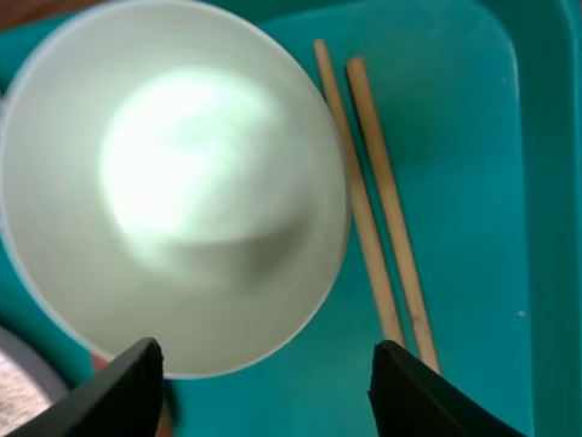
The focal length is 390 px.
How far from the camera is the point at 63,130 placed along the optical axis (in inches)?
5.47

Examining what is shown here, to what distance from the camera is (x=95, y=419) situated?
0.06 m

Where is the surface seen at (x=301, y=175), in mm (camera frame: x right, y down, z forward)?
(4, -18, 163)

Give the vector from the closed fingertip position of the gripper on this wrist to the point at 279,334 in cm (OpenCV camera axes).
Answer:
(0.2, 0.5, 3.7)

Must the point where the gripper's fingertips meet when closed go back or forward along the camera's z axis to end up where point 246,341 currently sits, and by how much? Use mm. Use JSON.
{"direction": "forward", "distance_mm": 44}

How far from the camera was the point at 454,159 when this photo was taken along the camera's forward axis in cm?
15.6

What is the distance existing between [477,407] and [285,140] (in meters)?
0.12

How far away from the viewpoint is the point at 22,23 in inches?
6.65

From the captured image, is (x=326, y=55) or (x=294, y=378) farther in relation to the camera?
(x=294, y=378)

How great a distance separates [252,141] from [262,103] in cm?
1.5

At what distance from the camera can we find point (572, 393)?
0.521 feet

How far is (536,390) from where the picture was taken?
0.17 metres

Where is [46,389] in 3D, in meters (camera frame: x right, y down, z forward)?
(-0.121, 0.085, 0.186)

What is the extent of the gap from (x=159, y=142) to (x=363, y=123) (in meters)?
0.08

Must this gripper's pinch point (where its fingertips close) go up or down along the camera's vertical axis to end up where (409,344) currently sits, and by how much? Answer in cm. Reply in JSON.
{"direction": "down", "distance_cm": 2.0}

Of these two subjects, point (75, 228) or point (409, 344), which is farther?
point (409, 344)

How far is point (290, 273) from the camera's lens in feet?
0.54

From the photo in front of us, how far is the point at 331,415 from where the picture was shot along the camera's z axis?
0.19m

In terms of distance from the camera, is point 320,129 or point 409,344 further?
point 409,344

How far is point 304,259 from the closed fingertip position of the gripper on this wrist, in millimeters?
71

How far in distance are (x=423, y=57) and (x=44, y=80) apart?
0.13 metres

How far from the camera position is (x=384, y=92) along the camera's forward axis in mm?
154

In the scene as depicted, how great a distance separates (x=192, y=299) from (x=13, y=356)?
0.10m

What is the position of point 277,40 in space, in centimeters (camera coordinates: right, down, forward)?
(-0.6, -7.1, 15.5)

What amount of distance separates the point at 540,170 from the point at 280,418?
0.506 ft
